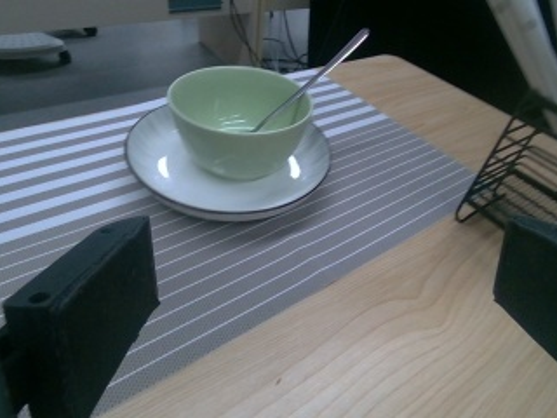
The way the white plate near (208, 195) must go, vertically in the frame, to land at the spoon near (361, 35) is up.
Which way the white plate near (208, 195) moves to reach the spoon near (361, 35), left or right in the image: right.
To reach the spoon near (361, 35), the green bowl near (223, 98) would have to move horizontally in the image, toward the right.
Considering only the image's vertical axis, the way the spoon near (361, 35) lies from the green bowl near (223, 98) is up.
